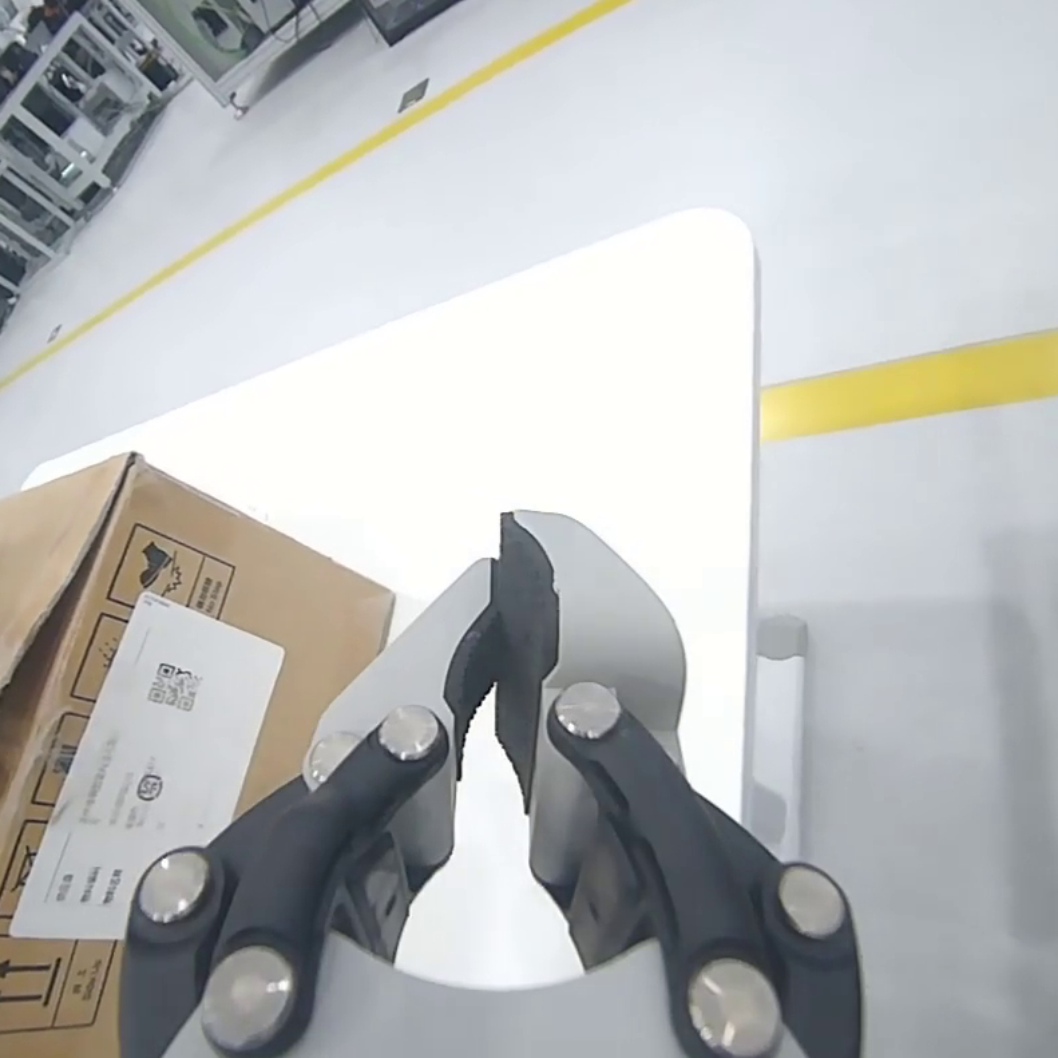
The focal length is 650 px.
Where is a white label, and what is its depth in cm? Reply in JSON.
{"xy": [153, 781], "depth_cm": 26.6}
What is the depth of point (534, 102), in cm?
169.7
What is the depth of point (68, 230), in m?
4.24
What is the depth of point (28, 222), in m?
4.25
